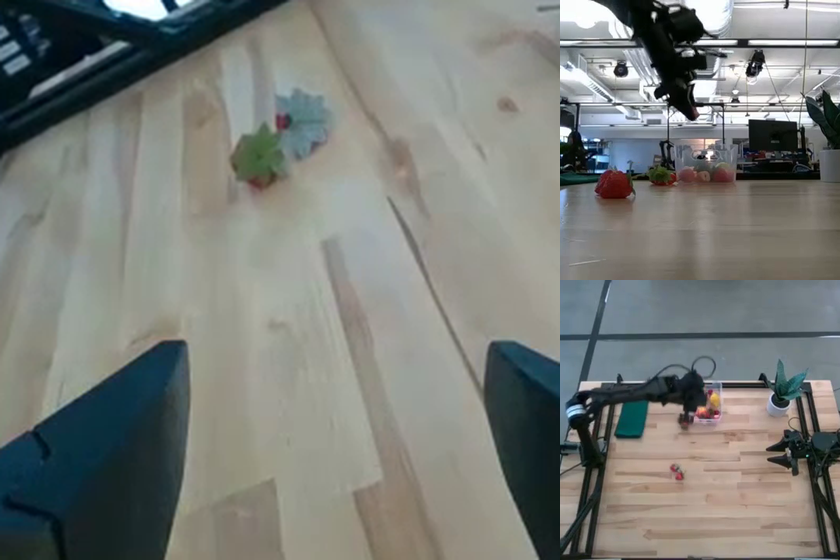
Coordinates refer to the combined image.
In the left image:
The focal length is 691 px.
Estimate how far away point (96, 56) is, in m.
0.81
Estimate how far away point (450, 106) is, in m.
0.42
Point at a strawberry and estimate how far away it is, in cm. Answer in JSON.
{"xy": [256, 157], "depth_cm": 43.4}
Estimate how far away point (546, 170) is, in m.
0.34
